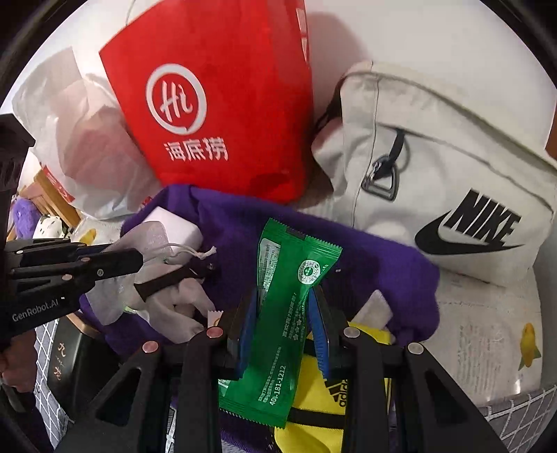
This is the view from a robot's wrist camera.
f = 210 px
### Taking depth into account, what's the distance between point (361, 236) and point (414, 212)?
about 55mm

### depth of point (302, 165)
about 231mm

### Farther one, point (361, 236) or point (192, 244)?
point (192, 244)

